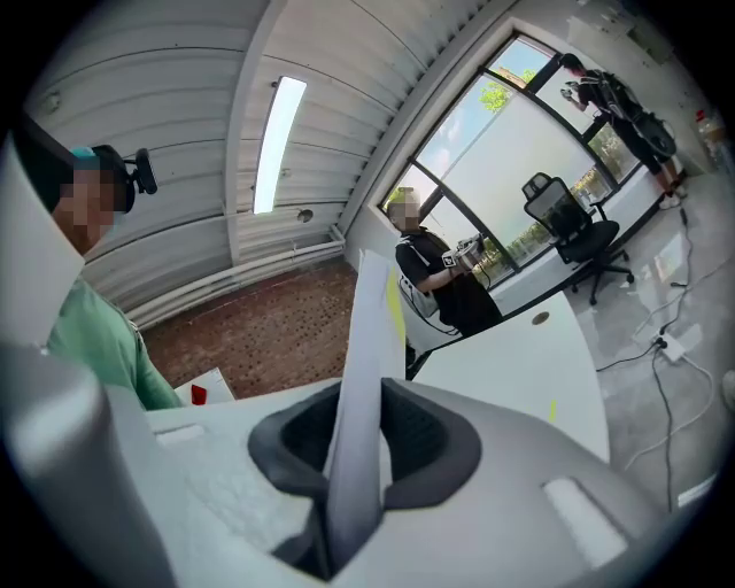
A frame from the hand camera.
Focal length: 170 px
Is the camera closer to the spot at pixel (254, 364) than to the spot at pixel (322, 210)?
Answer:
Yes.
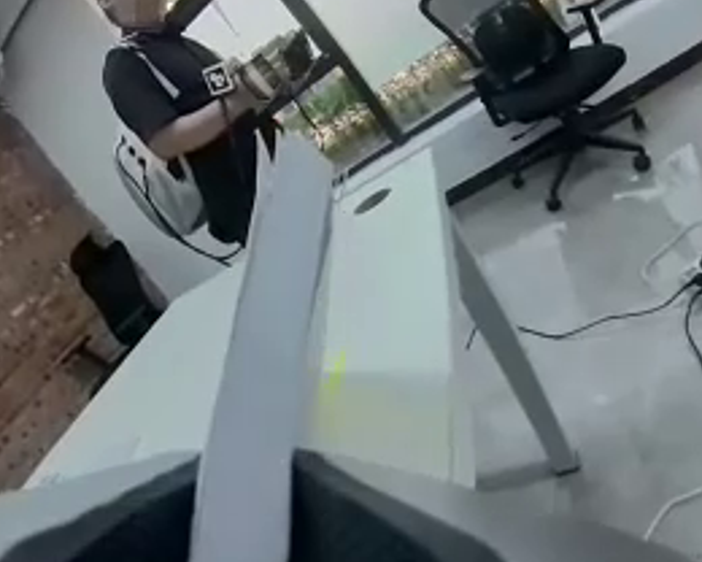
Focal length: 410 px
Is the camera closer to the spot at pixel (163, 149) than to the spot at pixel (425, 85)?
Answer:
Yes.
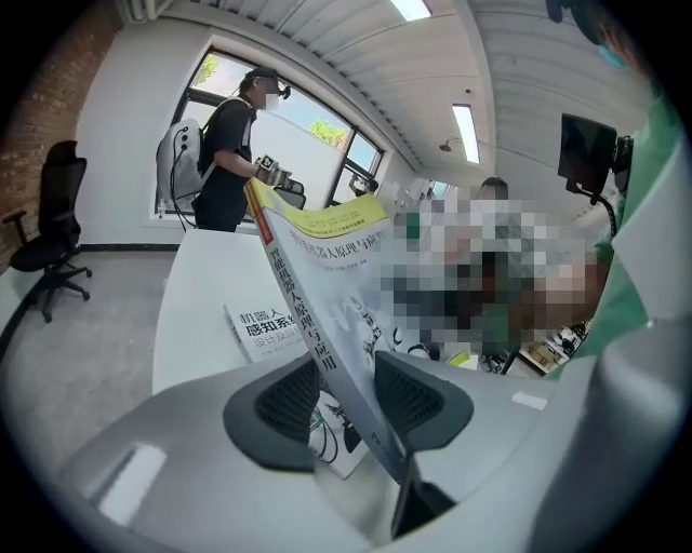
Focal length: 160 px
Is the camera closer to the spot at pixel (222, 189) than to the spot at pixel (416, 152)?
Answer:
Yes.
